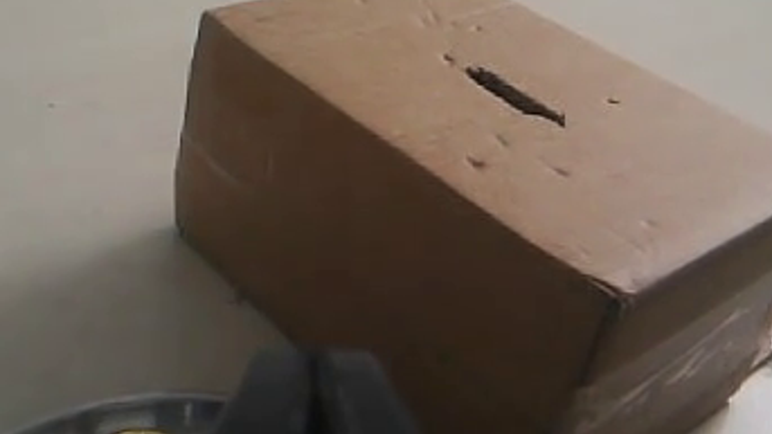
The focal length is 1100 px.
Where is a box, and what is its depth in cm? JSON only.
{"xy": [446, 187], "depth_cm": 33.2}
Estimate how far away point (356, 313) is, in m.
0.382
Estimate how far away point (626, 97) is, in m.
0.399
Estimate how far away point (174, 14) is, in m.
0.645
